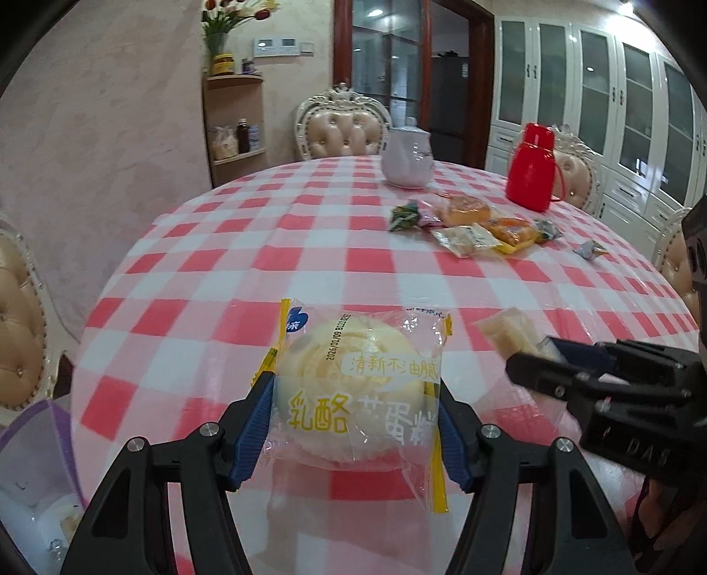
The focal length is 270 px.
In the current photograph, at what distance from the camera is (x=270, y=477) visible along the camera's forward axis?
0.13 meters

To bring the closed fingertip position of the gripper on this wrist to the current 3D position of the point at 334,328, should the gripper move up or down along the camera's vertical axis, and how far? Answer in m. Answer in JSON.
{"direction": "up", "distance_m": 0.025}

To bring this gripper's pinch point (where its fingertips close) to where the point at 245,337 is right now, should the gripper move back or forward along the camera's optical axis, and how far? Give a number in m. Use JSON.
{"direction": "forward", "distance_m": 0.087}

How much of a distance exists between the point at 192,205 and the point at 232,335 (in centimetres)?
45.9

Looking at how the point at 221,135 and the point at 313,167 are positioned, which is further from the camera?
the point at 221,135

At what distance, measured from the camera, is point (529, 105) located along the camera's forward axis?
134.1cm

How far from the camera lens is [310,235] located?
36.8 centimetres

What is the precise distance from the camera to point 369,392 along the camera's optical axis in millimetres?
92

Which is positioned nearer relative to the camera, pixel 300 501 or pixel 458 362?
pixel 300 501

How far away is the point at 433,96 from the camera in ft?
6.63

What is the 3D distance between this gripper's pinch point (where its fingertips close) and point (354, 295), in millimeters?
141

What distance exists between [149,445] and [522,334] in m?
0.18

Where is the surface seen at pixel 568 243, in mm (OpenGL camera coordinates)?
(446, 127, -409)

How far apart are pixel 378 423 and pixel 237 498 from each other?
10.5 centimetres

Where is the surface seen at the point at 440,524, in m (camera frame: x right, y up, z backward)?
(0.050, -0.119, -0.107)

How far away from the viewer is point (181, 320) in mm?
231

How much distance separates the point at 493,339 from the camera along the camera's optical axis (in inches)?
5.78

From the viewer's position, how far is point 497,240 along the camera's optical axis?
1.064 feet

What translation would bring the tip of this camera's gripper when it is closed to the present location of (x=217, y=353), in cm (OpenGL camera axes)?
(-10.8, -0.4, -7.2)

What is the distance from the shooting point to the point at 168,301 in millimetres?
254

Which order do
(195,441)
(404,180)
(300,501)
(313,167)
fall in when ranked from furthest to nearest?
(313,167) > (404,180) > (300,501) > (195,441)

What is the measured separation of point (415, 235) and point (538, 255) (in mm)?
208

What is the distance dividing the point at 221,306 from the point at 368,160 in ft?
2.63

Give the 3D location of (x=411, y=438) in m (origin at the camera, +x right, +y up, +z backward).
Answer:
(0.022, -0.047, -0.087)

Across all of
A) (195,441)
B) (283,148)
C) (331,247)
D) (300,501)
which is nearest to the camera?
(195,441)

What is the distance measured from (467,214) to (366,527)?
0.41m

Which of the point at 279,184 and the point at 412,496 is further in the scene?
the point at 279,184
